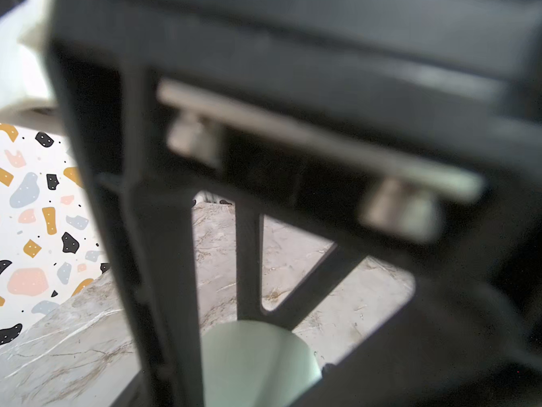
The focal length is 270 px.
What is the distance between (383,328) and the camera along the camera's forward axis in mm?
59

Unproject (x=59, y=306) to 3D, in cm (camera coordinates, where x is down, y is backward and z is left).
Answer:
(18.1, -44.7, 39.9)

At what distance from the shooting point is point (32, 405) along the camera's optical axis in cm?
28.5

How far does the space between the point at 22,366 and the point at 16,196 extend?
257 mm

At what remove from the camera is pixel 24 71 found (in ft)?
0.215

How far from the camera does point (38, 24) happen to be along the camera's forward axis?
63 mm

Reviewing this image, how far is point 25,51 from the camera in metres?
0.065

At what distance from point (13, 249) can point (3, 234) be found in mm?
28

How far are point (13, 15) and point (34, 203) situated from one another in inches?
20.38

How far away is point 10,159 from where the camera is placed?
1.321 ft

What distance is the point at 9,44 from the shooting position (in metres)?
0.065

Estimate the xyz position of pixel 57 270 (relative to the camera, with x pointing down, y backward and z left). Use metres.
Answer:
(0.122, -0.469, 0.418)

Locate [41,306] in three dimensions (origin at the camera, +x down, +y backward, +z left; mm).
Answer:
(181, -445, 435)

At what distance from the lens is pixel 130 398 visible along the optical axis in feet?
0.209

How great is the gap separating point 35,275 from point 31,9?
1.823ft

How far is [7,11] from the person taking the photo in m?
0.065
